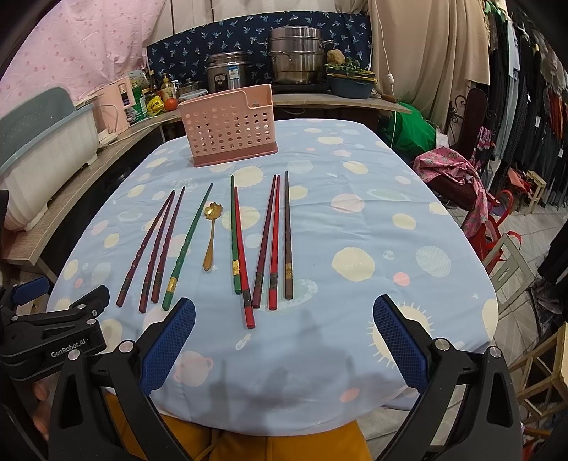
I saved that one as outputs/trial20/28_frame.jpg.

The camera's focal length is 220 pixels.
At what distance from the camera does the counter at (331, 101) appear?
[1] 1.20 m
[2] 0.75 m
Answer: [2]
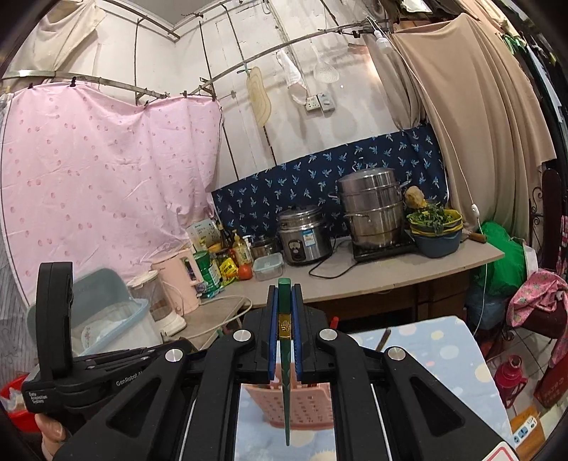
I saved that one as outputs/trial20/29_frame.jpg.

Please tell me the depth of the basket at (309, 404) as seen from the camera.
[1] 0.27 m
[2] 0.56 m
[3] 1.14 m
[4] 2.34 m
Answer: [1]
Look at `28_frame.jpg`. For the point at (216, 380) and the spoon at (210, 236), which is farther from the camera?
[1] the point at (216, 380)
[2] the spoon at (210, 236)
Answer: [2]
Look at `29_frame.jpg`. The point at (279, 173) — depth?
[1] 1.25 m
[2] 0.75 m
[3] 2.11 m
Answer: [1]
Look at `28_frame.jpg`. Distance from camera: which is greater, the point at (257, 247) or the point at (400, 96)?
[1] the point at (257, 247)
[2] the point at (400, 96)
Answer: [2]
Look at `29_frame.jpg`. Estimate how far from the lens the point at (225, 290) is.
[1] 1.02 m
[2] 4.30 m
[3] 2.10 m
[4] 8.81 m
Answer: [1]
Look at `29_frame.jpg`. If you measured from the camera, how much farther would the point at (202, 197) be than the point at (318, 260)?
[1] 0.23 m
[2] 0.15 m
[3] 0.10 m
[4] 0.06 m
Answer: [1]
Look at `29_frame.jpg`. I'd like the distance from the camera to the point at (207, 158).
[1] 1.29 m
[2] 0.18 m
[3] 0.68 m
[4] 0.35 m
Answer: [1]
